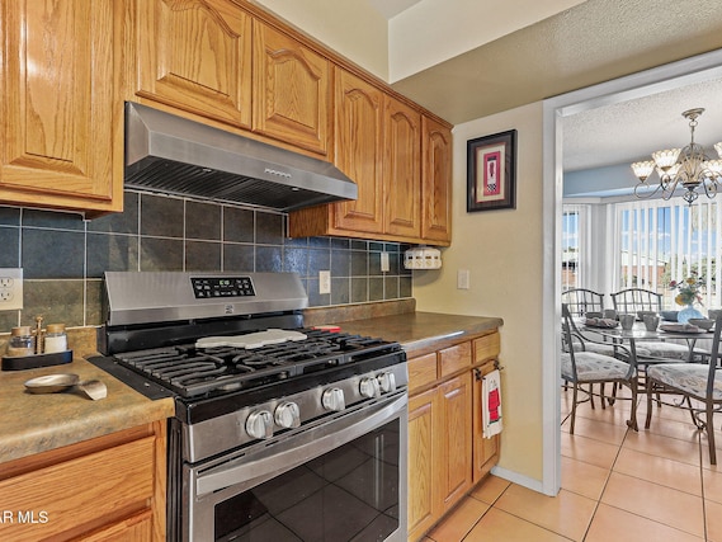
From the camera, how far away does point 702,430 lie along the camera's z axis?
2.79 metres

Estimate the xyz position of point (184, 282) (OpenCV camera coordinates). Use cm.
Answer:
(-66, 4, 147)

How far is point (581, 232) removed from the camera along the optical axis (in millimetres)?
5016

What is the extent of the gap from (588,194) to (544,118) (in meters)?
3.18

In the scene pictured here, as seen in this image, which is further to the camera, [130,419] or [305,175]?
[305,175]

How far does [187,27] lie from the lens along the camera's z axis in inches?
48.2

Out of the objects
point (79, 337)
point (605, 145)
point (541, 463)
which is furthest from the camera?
point (605, 145)

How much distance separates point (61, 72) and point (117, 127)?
0.16 m

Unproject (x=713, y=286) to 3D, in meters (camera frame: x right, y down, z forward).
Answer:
(3.92, 0.17, 4.26)

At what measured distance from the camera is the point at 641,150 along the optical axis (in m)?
3.87

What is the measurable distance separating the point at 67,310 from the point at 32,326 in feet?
0.32

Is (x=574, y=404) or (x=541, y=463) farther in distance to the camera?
(x=574, y=404)

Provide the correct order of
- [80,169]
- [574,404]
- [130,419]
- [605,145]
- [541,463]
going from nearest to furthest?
[130,419]
[80,169]
[541,463]
[574,404]
[605,145]

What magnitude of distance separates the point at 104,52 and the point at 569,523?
8.34ft

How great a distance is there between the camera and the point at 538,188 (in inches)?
81.6

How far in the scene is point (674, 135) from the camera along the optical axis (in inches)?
136

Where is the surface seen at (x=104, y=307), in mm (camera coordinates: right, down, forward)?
(-846, 121, 1296)

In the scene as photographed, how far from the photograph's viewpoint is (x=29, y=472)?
701 mm

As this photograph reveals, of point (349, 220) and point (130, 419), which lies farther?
point (349, 220)

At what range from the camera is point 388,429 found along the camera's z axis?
140 centimetres

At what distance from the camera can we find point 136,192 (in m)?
1.39

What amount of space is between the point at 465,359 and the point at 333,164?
1114mm

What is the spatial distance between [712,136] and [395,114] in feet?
11.0
